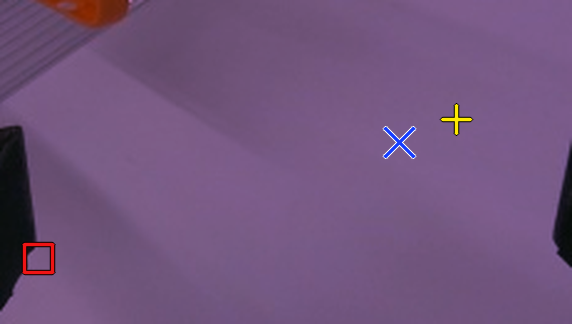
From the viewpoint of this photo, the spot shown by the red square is 9 in away.
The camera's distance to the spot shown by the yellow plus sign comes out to 9 in.
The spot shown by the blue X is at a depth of 9 in.
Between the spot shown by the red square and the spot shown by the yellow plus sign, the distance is 7 in.
